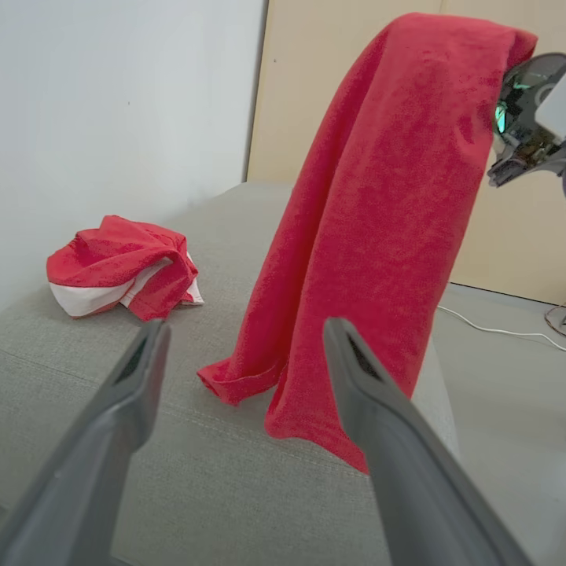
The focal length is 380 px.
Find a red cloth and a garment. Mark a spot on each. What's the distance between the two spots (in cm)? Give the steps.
Red cloth: pixel (361, 256), depth: about 24.2 cm
Garment: pixel (123, 264), depth: about 43.1 cm
Offset in the image plane: about 20.7 cm
Depth offset = 43.1 - 24.2 = 18.9 cm
Total distance = sqrt(offset in the image plane^2 + depth offset^2) = sqrt(20.7^2 + 18.9^2) = 28.0 cm
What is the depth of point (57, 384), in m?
0.41
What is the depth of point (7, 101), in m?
0.53
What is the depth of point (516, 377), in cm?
109.5
